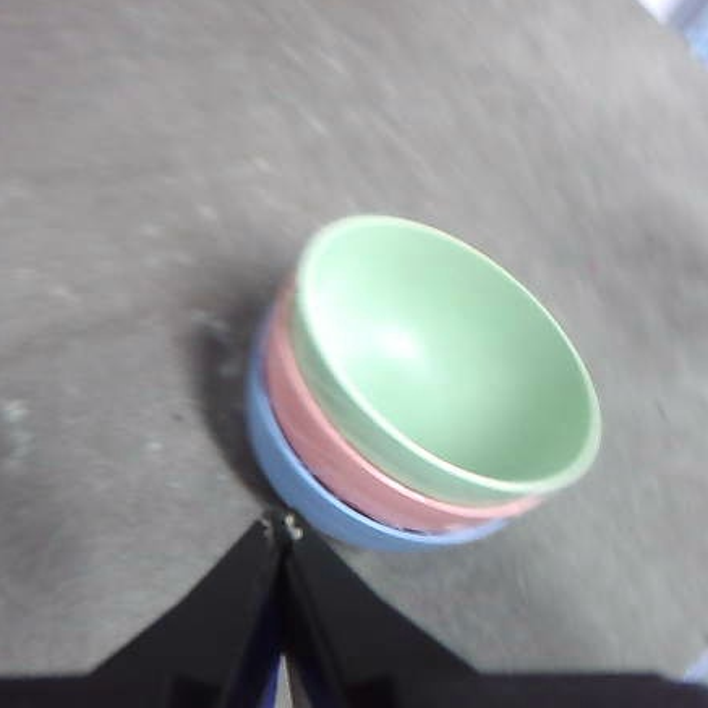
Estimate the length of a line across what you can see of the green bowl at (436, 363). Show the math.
Actual size ≈ 14.5 cm
Edges: (312, 239), (560, 487)
Size in the image = sqrt((560 - 312)^2 + (487 - 239)^2) = 351 px
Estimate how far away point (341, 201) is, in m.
0.534
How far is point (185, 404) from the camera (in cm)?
39.6
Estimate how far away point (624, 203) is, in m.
0.667
